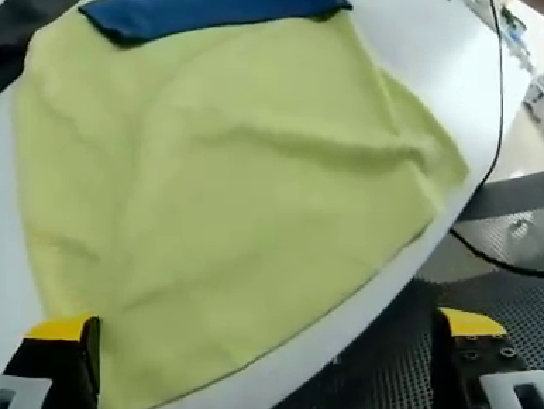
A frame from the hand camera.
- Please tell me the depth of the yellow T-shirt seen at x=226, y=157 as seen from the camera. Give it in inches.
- 6.9in.
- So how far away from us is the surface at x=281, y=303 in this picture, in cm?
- 14.9cm.
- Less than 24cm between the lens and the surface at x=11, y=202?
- Yes.
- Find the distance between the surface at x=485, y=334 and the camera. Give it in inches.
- 3.0in.
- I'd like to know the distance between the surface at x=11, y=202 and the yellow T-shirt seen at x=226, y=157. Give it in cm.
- 13.1cm.
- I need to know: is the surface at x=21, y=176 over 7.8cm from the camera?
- Yes.
